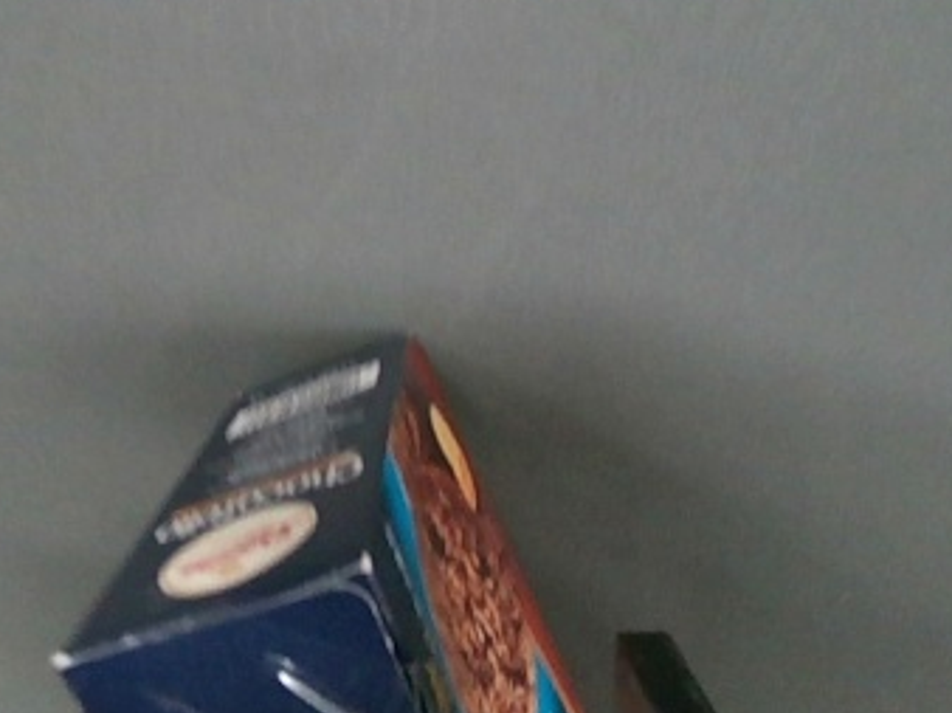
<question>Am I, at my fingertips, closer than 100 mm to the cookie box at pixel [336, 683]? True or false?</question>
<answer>true</answer>
